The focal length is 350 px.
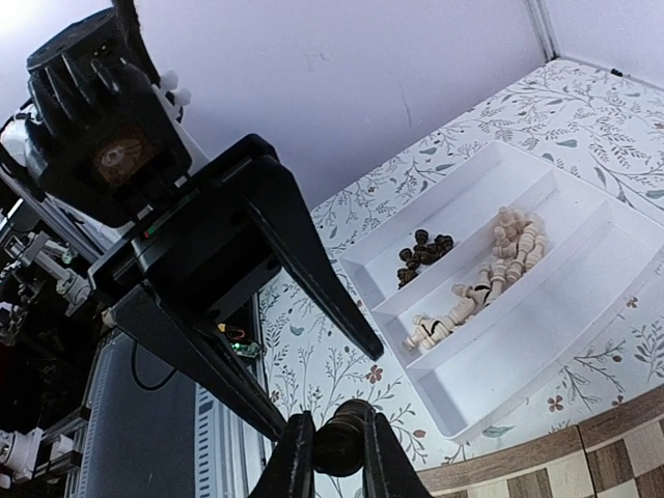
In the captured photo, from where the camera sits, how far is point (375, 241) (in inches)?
17.32

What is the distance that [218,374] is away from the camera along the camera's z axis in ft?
0.376

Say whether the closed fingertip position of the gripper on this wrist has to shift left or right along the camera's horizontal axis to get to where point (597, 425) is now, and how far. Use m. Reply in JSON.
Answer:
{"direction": "right", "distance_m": 0.182}

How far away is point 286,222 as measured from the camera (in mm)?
129

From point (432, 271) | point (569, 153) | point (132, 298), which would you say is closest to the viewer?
point (132, 298)

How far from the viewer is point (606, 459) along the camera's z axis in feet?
0.518

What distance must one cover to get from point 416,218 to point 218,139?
0.366 m

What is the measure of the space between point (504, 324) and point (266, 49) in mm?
518

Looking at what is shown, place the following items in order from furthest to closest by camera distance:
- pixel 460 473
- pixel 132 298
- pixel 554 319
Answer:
pixel 554 319 > pixel 460 473 > pixel 132 298

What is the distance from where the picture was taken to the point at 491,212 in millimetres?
392

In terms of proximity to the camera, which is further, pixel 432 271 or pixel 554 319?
pixel 432 271

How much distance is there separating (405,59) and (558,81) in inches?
10.97

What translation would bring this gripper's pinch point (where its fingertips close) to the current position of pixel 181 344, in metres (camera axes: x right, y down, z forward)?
(-0.056, -0.017, 0.022)

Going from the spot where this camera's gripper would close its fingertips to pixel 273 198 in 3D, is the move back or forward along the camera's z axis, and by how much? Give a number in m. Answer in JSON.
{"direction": "forward", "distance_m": 0.037}

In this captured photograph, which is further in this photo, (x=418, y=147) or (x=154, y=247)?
(x=418, y=147)

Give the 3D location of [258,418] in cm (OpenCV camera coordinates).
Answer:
(-2.6, 6.0, 11.3)

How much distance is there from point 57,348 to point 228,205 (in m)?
3.760

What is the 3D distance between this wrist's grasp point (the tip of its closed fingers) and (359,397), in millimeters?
259

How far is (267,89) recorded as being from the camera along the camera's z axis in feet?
1.794

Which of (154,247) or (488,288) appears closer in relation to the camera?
(154,247)

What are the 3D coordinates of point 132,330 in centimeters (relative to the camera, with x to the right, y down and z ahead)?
(-7.4, 3.1, 11.4)

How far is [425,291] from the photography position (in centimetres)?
36.4

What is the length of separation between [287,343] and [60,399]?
3.385 metres

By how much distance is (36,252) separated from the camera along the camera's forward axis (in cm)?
65.2

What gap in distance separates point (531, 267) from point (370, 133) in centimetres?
41.8

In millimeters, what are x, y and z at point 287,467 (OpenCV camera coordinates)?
(-10, 47, 64)

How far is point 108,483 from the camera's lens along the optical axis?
417 mm
